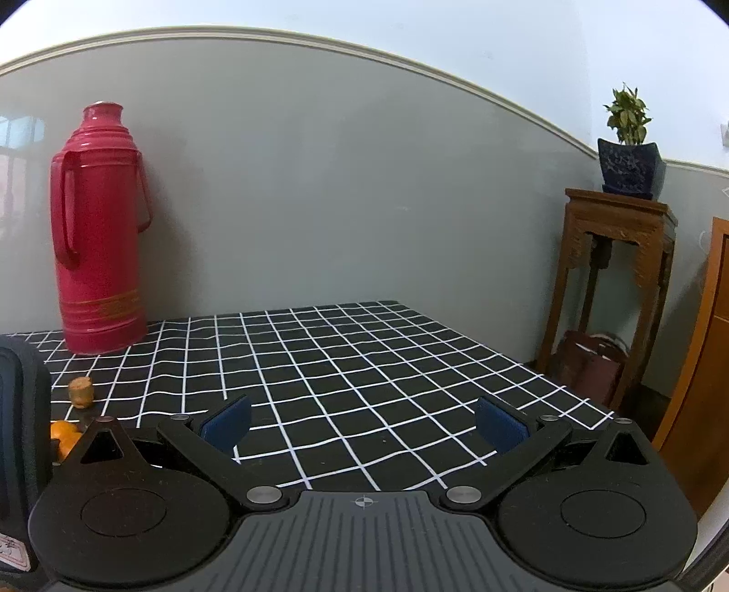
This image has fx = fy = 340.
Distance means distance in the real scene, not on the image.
d(the spot at (x=464, y=164), the spot at (x=463, y=153)) - 2.8cm
d(the spot at (x=415, y=480), the spot at (x=437, y=122)) - 71.6cm
d(the spot at (x=260, y=53), the spot at (x=372, y=250)) - 46.0cm
the spot at (x=372, y=250) z-depth - 68.3cm
range to the spot at (x=415, y=480) - 23.6cm
distance camera to the spot at (x=437, y=122) - 66.5cm
